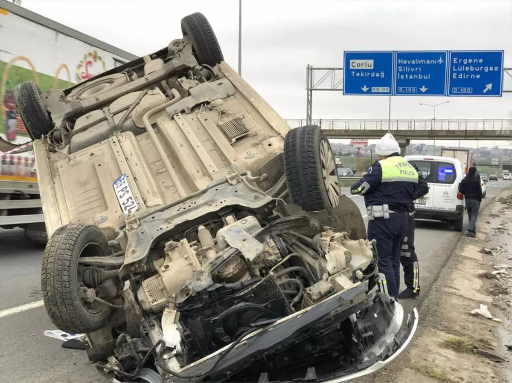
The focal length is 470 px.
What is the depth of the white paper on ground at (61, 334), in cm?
399.8
